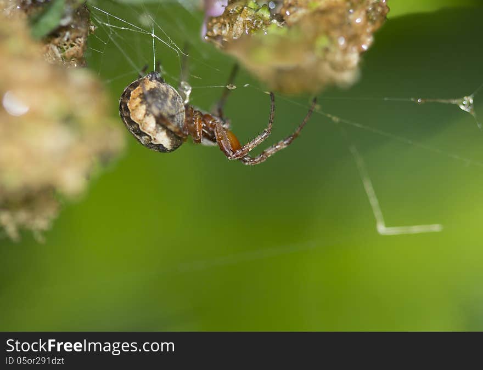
How far is the spider at [185, 120] to the point at [10, 256]? Answer in cm. Reply in plain English. It comes to 2.1 cm.
How far is the point at [202, 308] to the point at [371, 61]? Answer in cm. Reply in plain English. It comes to 2.9 cm.
Estimate the camera's range to the spider. Answer in cm. Reply in plain English. Close to 6.0 cm.
Find the distance between the point at [10, 256] and the camera. Answer in cm. Reply in plain English. I'd say 6.2 cm.
Estimate the distance from the camera to the point at [202, 308]. Answer in cm. Reply in plain English. Depth: 6.5 cm.
Would you say the point at [241, 150] lies more than 10 cm from where the camera is? No.
